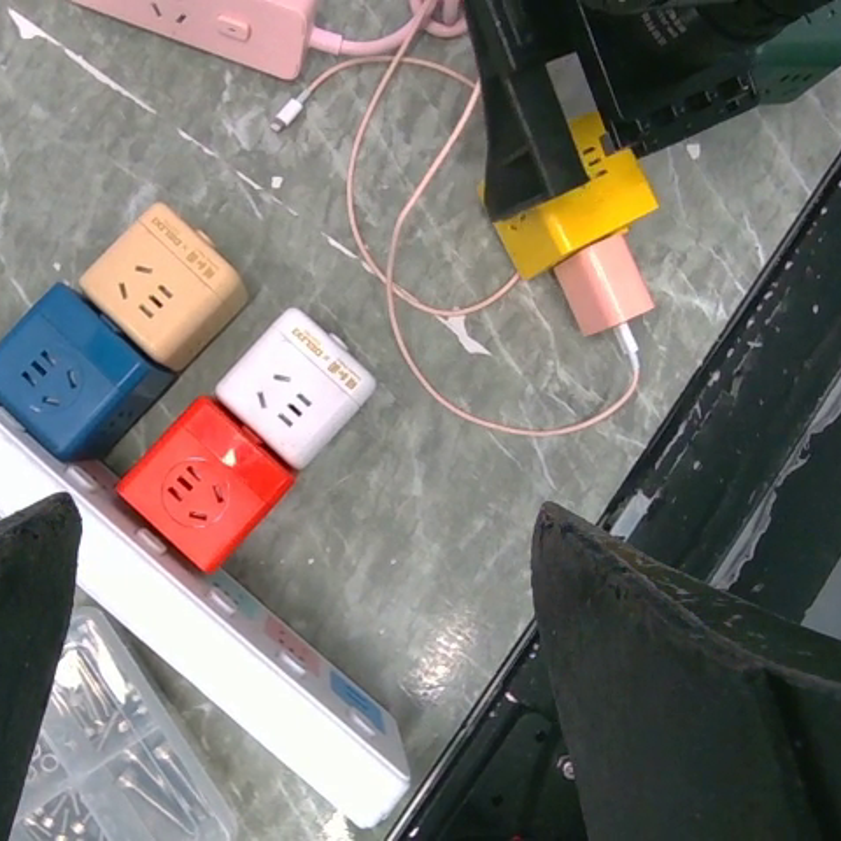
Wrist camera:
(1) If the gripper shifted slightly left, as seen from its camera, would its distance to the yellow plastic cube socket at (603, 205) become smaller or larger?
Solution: larger
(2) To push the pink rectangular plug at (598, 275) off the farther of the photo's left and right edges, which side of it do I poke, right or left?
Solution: right
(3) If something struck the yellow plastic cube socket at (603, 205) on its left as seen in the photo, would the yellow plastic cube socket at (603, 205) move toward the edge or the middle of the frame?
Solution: the edge
